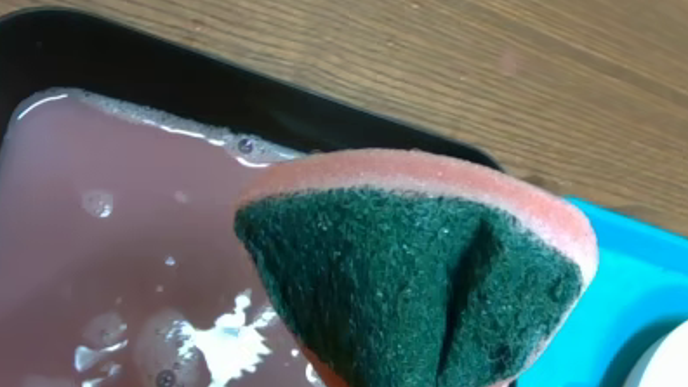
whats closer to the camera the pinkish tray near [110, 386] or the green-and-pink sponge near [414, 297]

The green-and-pink sponge.

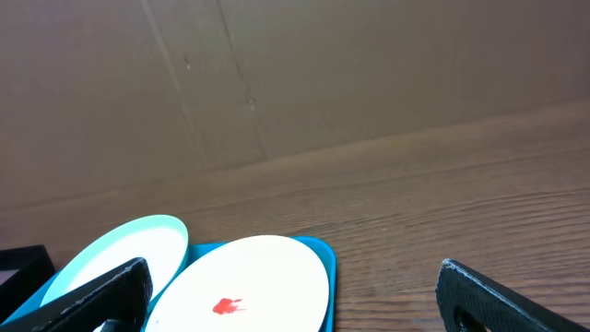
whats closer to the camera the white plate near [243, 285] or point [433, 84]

The white plate near [243, 285].

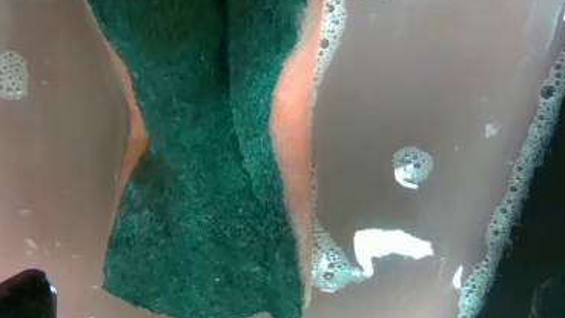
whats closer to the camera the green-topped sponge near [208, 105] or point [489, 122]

The green-topped sponge near [208, 105].

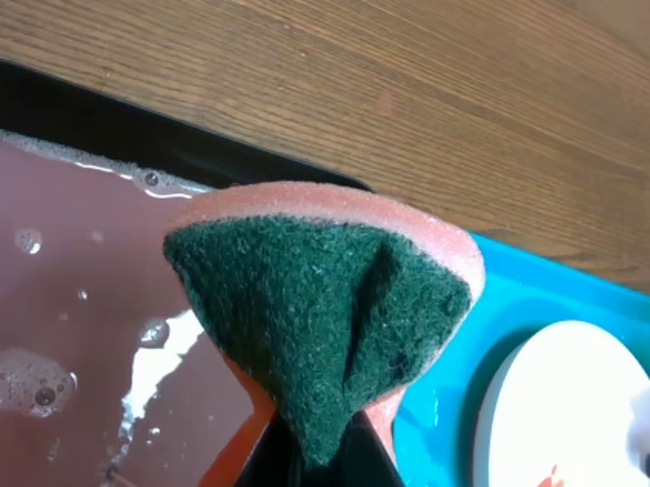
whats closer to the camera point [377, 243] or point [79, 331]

Point [377, 243].

